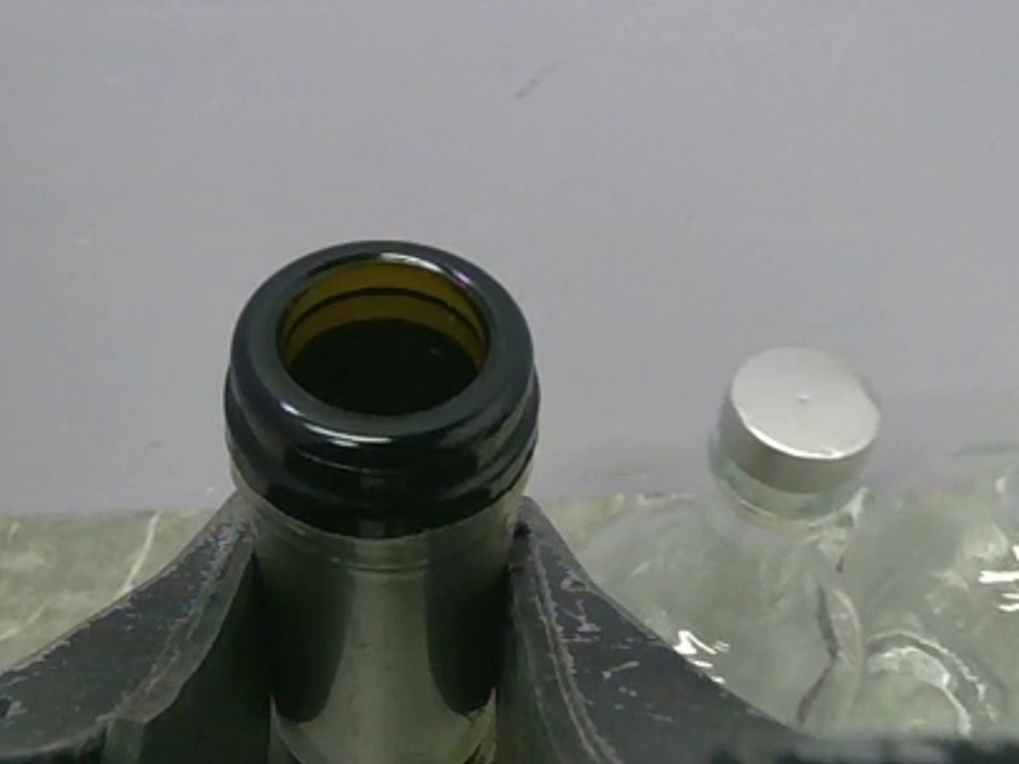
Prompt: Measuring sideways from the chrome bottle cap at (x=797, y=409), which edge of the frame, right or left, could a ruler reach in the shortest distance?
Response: right

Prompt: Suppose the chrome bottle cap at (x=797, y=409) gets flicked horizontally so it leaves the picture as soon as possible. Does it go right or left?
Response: right

